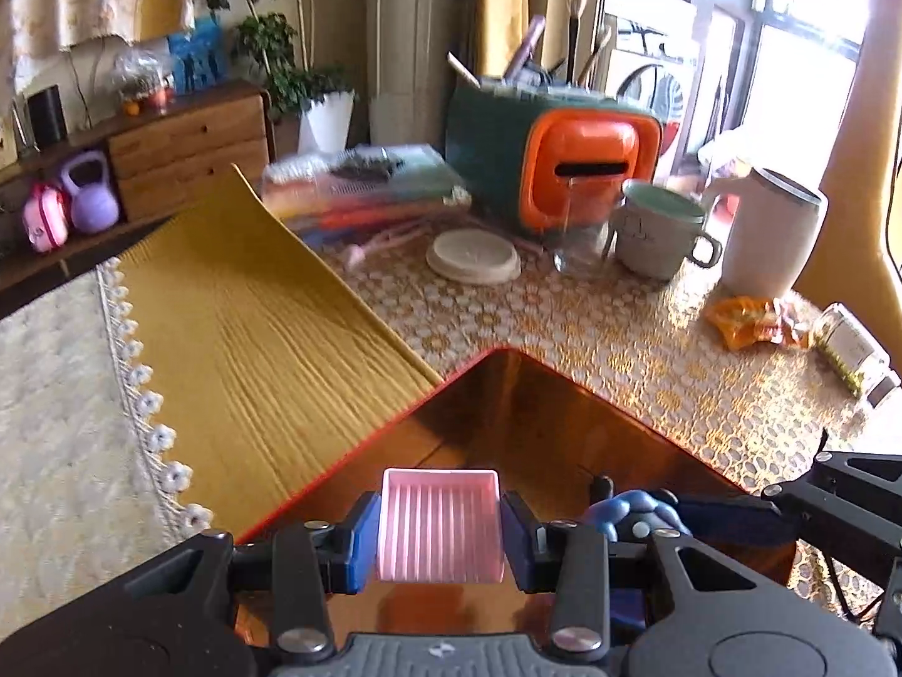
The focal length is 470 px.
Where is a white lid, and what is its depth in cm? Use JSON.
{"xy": [475, 256], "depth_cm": 40.1}
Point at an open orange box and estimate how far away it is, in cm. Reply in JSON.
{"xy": [569, 405], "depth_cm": 22.7}
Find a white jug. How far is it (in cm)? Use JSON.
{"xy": [770, 235], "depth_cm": 34.2}
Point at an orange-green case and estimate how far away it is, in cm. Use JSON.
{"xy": [569, 161], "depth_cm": 38.0}
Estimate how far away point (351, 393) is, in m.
0.291
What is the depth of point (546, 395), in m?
0.235
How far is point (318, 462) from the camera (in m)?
0.254
